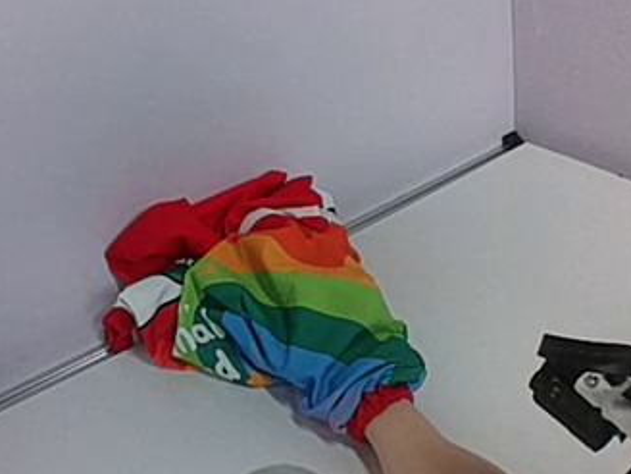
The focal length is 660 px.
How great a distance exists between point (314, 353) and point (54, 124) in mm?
319

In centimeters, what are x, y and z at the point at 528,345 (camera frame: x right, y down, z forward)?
(19.6, 10.0, 57.6)

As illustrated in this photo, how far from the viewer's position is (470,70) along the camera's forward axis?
88.0 centimetres

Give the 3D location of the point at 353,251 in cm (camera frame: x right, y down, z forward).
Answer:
(4.1, 1.6, 71.6)

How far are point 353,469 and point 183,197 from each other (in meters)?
0.345

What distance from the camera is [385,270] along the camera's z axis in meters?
0.710

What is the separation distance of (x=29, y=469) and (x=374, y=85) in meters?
0.575

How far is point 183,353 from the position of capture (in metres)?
0.603

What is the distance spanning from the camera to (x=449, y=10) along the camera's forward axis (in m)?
0.817

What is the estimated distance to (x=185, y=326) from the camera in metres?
0.603

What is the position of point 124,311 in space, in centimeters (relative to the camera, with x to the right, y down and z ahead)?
(-18.9, 7.4, 62.6)

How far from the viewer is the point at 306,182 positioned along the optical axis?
728mm

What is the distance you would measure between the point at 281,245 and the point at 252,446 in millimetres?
184

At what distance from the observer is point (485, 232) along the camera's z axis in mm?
746

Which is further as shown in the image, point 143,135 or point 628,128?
point 628,128

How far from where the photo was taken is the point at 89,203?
24.67 inches

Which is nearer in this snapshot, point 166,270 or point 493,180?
point 166,270

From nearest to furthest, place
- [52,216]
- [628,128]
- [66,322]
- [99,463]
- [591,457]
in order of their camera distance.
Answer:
1. [591,457]
2. [99,463]
3. [52,216]
4. [66,322]
5. [628,128]

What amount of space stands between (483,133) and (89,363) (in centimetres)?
63.5

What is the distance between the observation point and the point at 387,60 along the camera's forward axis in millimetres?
786

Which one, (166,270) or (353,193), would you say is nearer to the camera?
(166,270)

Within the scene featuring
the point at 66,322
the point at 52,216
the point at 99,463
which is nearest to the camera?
the point at 99,463

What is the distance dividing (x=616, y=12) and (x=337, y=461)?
2.096 ft
